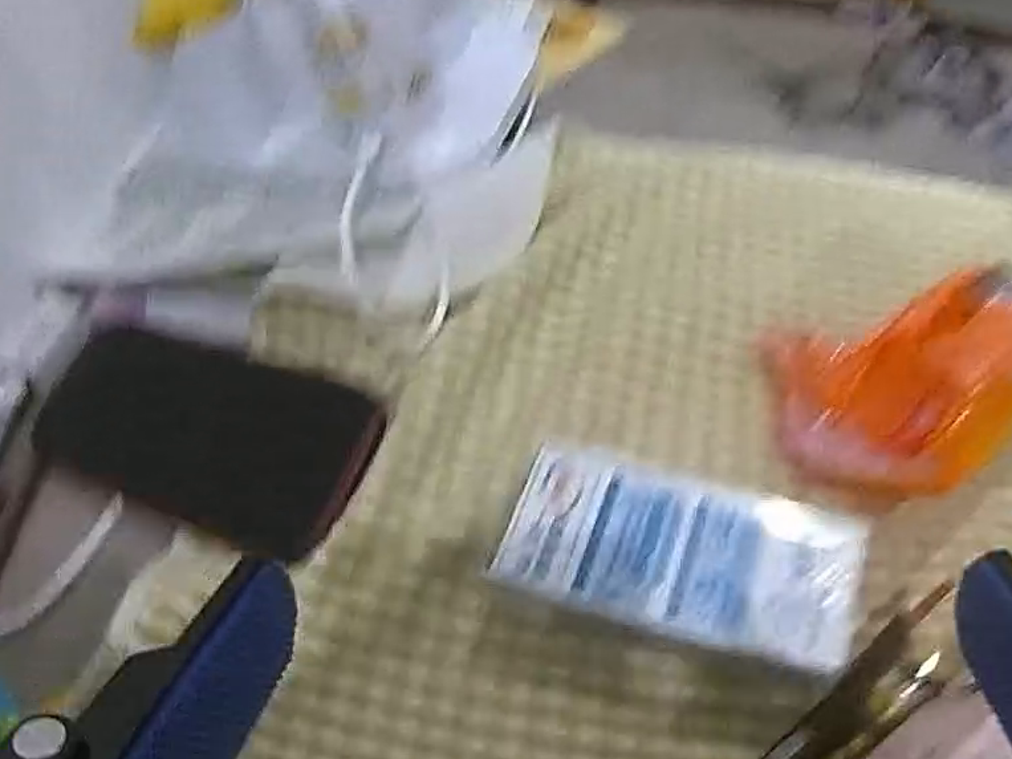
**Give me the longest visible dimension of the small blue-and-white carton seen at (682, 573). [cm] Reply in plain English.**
The true length of the small blue-and-white carton seen at (682, 573), not its pixel size, is 11.3 cm.

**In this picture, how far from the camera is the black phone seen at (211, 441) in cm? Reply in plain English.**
The distance between the lens and the black phone seen at (211, 441) is 29.7 cm.

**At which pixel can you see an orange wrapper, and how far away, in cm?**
(901, 388), 29.0 cm

